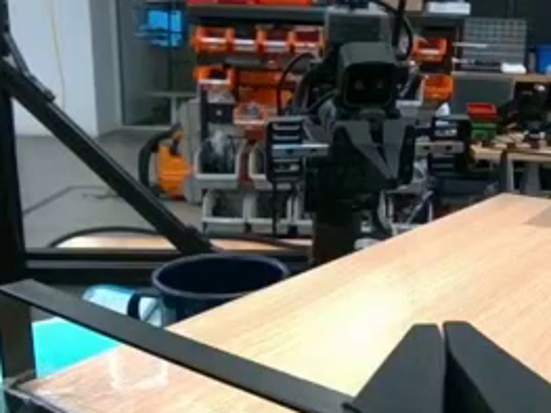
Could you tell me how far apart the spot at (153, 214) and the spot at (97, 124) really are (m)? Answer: 4.247 meters
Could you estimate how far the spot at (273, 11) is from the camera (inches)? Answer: 94.5 inches
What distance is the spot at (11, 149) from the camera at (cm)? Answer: 75.8 centimeters
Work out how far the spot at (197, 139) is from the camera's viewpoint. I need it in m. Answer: 2.544 meters
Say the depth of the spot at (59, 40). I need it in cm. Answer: 479.9 centimeters
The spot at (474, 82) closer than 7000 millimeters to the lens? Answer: yes
